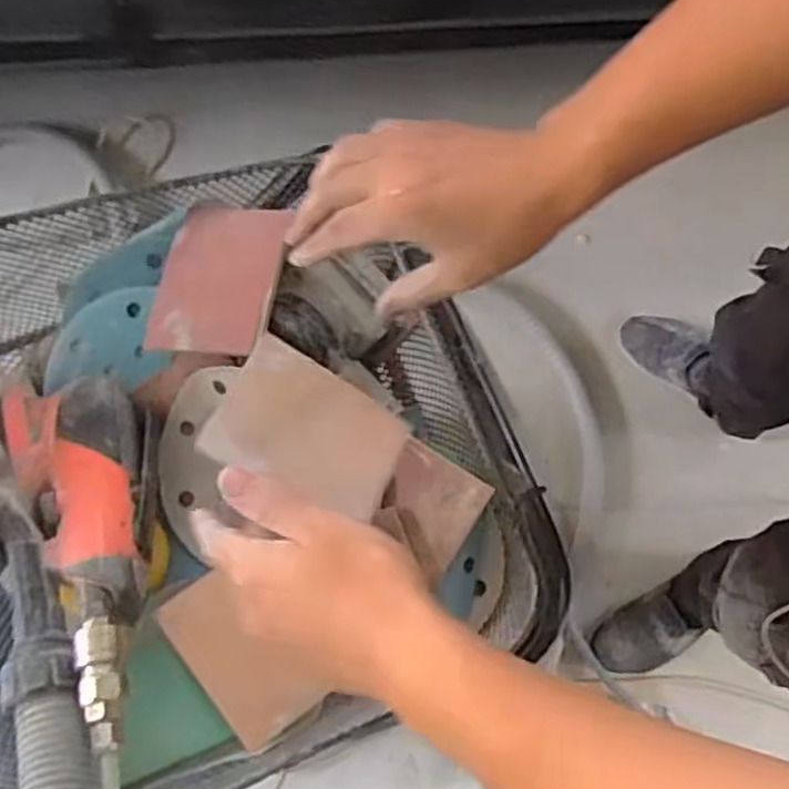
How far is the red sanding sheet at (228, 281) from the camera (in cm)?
52.5
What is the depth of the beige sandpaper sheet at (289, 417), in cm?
47.9
